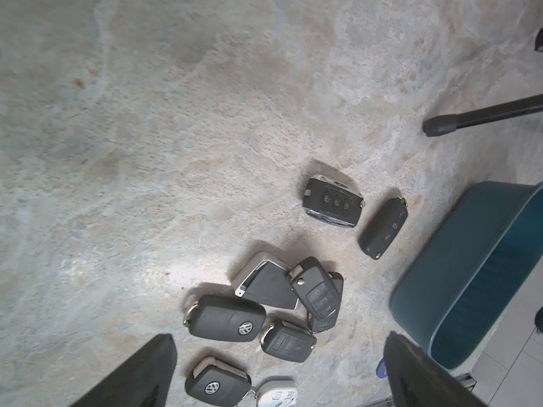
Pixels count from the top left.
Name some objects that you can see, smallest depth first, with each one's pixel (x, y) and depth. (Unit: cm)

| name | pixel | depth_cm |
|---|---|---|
| black car key fob | [217, 317] | 18.0 |
| black car key fob | [325, 199] | 18.5 |
| black car key fob | [263, 279] | 19.0 |
| black car key fob | [314, 287] | 19.5 |
| black car key fob | [213, 381] | 19.8 |
| black car key fob | [283, 340] | 22.1 |
| black car key fob | [382, 229] | 23.5 |
| black car key fob | [315, 325] | 23.7 |

